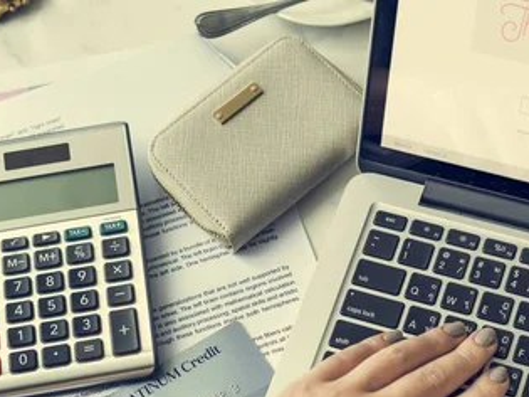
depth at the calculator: 869 millimeters
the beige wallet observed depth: 894 millimeters
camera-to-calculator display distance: 886 millimeters
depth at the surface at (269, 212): 888 millimeters
